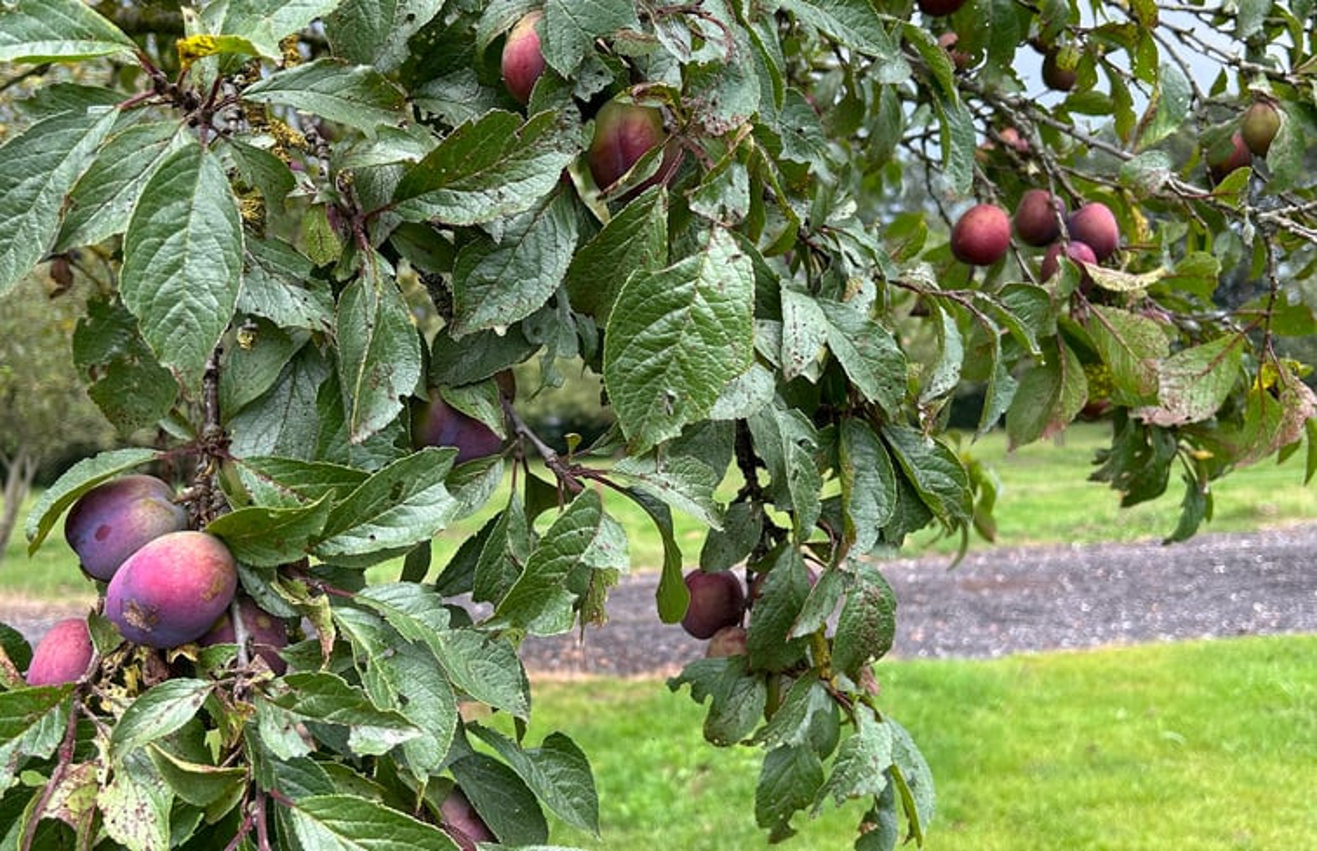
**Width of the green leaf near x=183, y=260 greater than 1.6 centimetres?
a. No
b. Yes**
b

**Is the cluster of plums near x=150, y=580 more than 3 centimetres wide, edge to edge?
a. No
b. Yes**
b

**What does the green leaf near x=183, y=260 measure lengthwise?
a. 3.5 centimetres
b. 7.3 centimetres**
b

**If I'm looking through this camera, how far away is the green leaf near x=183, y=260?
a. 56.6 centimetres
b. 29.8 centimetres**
a

